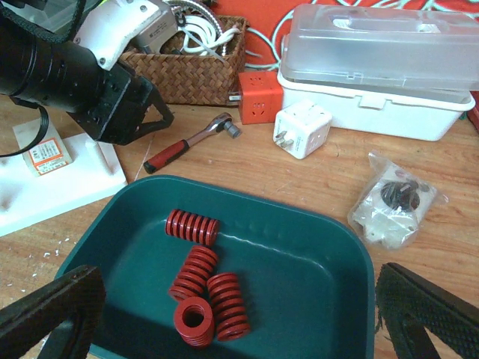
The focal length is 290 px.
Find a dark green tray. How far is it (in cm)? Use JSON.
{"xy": [314, 224], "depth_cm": 27.5}
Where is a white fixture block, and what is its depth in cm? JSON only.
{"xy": [67, 179], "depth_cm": 35.9}
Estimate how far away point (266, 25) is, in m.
0.548
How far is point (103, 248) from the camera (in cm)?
27.4
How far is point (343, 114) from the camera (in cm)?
43.1
